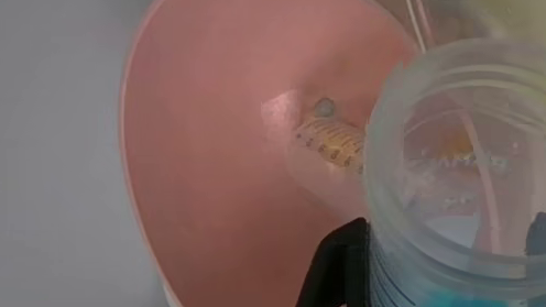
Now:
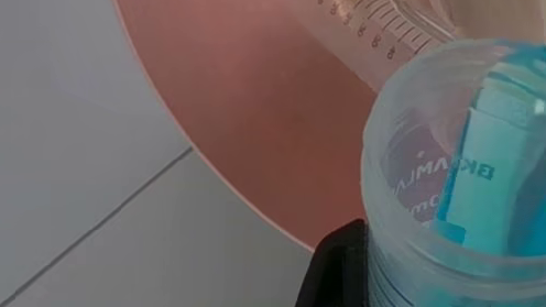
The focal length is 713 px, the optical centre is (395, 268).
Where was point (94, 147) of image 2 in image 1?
[51, 302]
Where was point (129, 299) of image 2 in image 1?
out of view
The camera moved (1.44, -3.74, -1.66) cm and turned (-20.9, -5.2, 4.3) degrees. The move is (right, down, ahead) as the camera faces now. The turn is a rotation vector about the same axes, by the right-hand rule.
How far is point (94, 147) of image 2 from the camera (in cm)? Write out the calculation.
Match in image 1: (51, 302)
Lens distortion: small
Corrected for the turn = (51, 302) rotated by (20.9, 5.2, -4.3) degrees = (109, 62)
Parallax in y = 62 - 147 = -85 px
Pixels from centre = 62 - 268 = -206 px
Depth = (focal length * move down - pixels from centre * move ahead) / parallax = (713 * (-3.74) - (-206) * (-1.66)) / (-85) = (-2666.62 - 341.96) / (-85) = -3008.58 / (-85) = 35.4 cm
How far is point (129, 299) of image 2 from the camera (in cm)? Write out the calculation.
Match in image 1: out of view, so can't triangulate
Depth by eye ~ 45.8 cm
